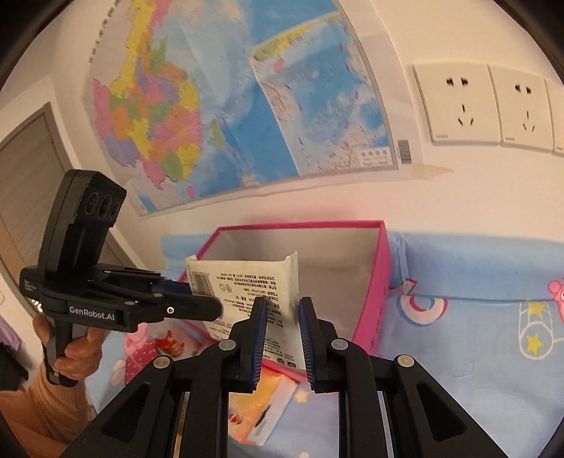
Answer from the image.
**Question:** How far is the spot at [433, 139] from me, looking through this camera?
**Answer:** 164 mm

**Question:** Checking: how far is the spot at [284, 207] from my camera right now?
**Answer:** 341 mm

**Question:** distance from camera to the spot at [136, 296]?
**Answer:** 114 mm

**Question:** Find the distance between the spot at [116, 371] and the camera.
**Answer:** 326 mm

**Question:** How far from the camera would you say the spot at [288, 80] is?
**Answer:** 195 mm

**Question:** Of the two, the spot at [259, 203] and the spot at [308, 81], which is closest to the camera?
**Answer:** the spot at [308, 81]

